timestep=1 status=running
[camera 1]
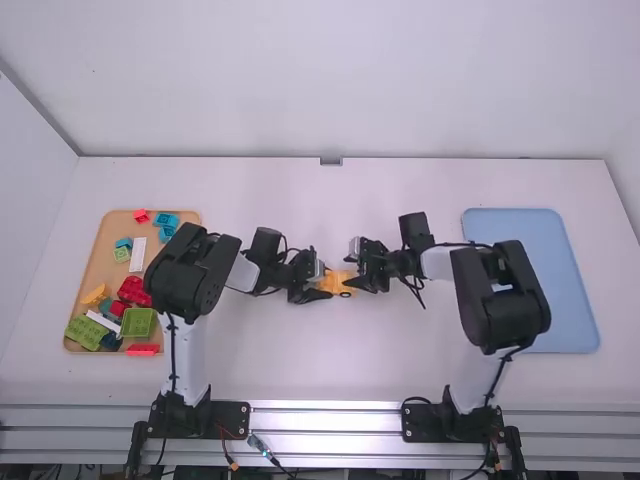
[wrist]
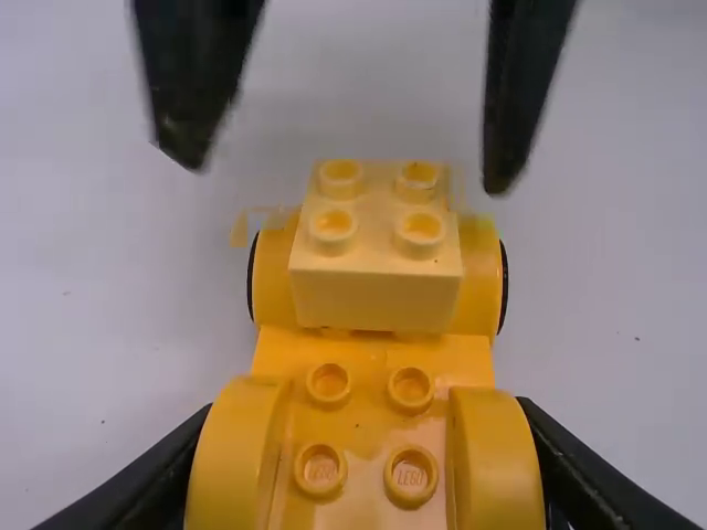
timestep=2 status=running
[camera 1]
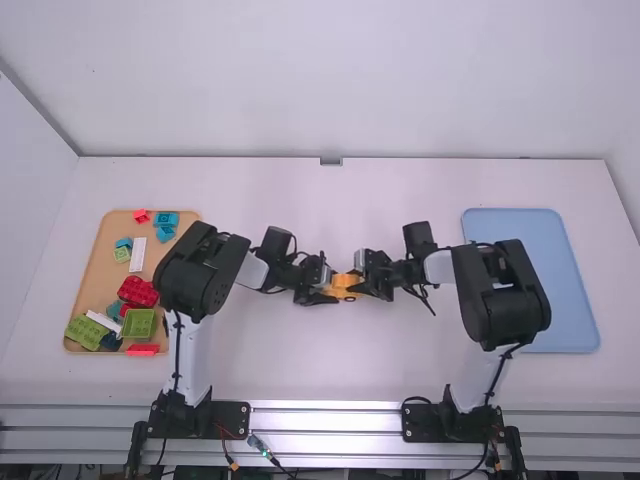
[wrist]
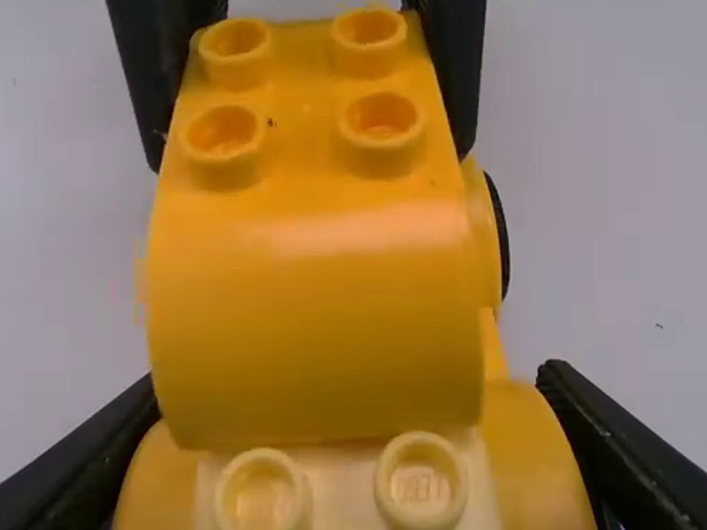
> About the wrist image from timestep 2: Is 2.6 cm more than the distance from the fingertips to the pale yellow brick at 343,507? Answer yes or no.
No
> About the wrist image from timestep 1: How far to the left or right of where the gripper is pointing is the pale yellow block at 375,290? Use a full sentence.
Relative to the jaws, the side-to-side position of the pale yellow block at 375,290 is 0.2 cm to the right.
